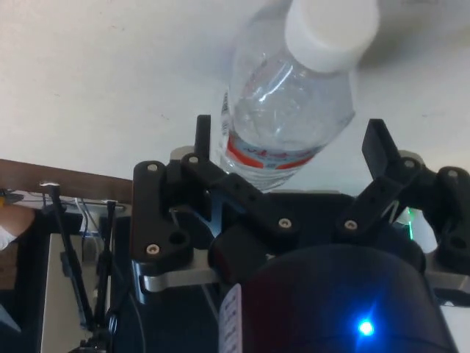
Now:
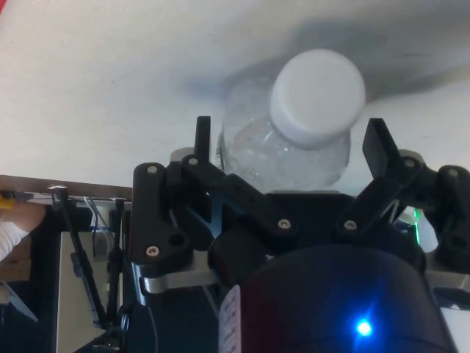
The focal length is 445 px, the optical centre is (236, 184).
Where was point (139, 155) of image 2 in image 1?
[137, 136]
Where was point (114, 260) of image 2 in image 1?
[104, 262]
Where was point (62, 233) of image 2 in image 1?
[51, 235]
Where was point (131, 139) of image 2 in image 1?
[131, 114]
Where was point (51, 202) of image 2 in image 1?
[41, 206]
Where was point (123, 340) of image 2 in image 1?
[110, 343]
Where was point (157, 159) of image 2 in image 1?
[155, 142]
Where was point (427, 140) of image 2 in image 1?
[422, 122]
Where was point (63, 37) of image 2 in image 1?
out of view
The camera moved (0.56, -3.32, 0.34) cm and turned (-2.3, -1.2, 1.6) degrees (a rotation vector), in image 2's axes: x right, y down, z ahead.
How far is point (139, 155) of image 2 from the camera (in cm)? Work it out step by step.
Match in image 1: (137, 136)
Lens distortion: small
Corrected for the turn = (137, 136) rotated by (2.3, 1.2, -1.6) degrees = (145, 121)
Shift in y = 121 - 155 = -34 px
Pixels from centre = 121 - 184 = -63 px
Depth = (focal length * move down - pixels from centre * move ahead) / shift = (445 * (-3.32) - (-63) * 0.34) / (-34) = (-1477.4 - (-21.42)) / (-34) = -1455.98 / (-34) = 42.8 cm
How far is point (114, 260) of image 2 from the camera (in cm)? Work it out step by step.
Match in image 1: (104, 262)
Lens distortion: small
Corrected for the turn = (104, 262) rotated by (2.3, 1.2, -1.6) degrees = (117, 247)
Shift in y = 247 - 260 = -13 px
Pixels from centre = 247 - 184 = 63 px
Depth = (focal length * move down - pixels from centre * move ahead) / shift = (445 * (-3.32) - 63 * 0.34) / (-13) = (-1477.4 - 21.42) / (-13) = -1498.82 / (-13) = 115.3 cm
